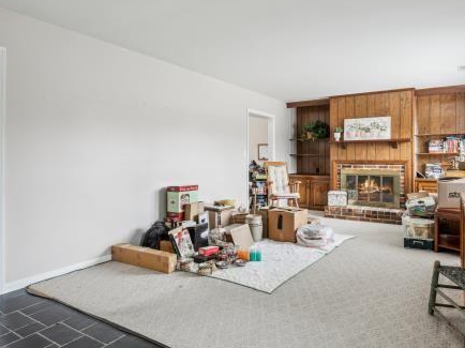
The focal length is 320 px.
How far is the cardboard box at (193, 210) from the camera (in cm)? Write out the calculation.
Endpoints: (183, 210), (204, 210)
Real size ≈ 27.0 cm
Size in pixels = 204 − 183 = 21 px
Distance from the camera = focal length × real size ÷ size in pixels = 320 × 27.0 ÷ 21 = 411.4 cm
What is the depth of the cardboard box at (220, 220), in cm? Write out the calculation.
Endpoints: (207, 211), (233, 211)
Real size ≈ 35.7 cm
Size in pixels = 233 − 207 = 26 px
Distance from the camera = focal length × real size ÷ size in pixels = 320 × 35.7 ÷ 26 = 439.4 cm
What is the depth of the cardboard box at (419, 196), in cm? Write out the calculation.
Endpoints: (407, 197), (429, 193)
Real size ≈ 37.1 cm
Size in pixels = √((429 − 407)² + (197 − 193)²) = 22 px
Distance from the camera = focal length × real size ÷ size in pixels = 320 × 37.1 ÷ 22 = 539.6 cm
